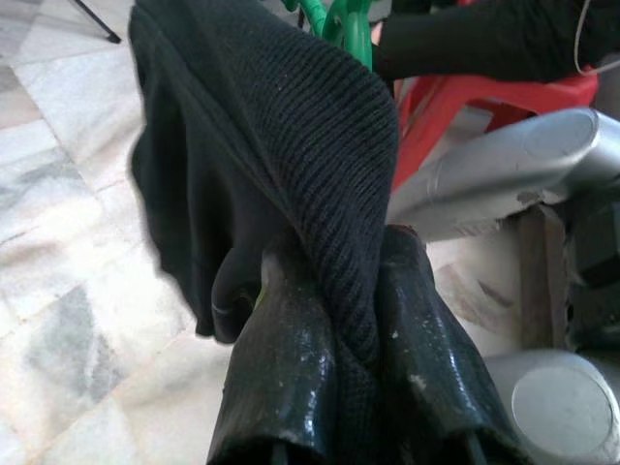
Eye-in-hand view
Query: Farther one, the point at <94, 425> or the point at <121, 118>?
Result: The point at <121, 118>
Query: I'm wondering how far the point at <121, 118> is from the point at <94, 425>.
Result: 29.6 inches
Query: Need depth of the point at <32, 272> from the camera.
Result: 33.4 inches
